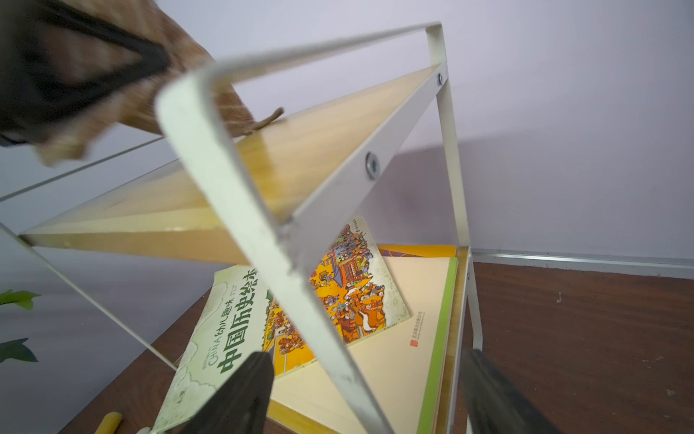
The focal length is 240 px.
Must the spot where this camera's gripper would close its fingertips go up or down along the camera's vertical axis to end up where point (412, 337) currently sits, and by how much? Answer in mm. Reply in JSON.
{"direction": "down", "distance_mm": 44}

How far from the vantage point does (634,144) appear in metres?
0.301

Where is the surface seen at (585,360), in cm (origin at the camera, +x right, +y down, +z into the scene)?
(28.8, 16.5, 29.8)

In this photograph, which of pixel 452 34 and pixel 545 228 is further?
pixel 545 228

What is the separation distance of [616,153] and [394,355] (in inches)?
14.78

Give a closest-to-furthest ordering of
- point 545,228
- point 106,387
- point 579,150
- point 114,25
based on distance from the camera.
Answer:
point 114,25 < point 579,150 < point 545,228 < point 106,387

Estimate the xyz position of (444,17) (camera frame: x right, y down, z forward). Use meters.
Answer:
(0.120, -0.240, 0.314)

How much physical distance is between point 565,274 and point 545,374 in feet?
0.576

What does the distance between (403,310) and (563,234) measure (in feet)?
1.141

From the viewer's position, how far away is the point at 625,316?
32.1 cm

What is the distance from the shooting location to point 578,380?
285 millimetres

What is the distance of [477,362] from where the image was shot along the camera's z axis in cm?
7.8

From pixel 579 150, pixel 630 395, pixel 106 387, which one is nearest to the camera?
pixel 630 395

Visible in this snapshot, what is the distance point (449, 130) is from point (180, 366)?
349 mm

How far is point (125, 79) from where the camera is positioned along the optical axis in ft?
0.574

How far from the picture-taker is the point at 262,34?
42.7 centimetres

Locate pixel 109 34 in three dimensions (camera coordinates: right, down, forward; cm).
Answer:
(-16.4, -11.5, 16.4)

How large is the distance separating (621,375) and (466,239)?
0.234 m

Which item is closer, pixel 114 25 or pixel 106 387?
pixel 114 25

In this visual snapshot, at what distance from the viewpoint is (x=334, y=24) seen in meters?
0.372

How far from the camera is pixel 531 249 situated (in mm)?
432

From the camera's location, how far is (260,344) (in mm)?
247

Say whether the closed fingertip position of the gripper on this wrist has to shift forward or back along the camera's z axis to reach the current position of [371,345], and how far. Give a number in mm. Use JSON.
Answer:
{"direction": "forward", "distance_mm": 115}

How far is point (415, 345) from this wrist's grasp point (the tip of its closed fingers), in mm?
124

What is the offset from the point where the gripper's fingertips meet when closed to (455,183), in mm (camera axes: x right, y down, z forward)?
(101, -81, 142)

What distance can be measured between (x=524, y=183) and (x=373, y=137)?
388 millimetres
